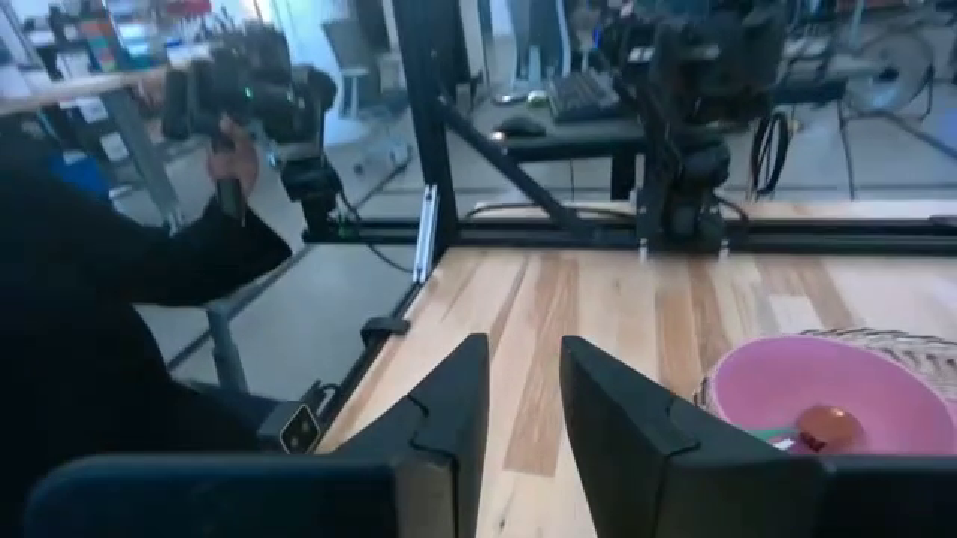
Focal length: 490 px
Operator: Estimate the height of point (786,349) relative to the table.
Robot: Its height is 71 mm.
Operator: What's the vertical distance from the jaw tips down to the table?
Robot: The tips are 301 mm up.
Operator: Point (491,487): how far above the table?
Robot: It's 0 mm up.
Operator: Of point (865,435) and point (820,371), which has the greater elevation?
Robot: Point (820,371) is higher.
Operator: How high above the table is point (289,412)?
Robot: It's 53 mm up.
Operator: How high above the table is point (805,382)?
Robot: It's 44 mm up.
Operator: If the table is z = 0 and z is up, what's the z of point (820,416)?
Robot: It's 36 mm up.
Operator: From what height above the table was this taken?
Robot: The camera is at 372 mm.
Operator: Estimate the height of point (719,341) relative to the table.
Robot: It's 0 mm up.
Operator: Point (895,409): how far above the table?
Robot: It's 58 mm up.
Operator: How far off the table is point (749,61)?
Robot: Its height is 288 mm.
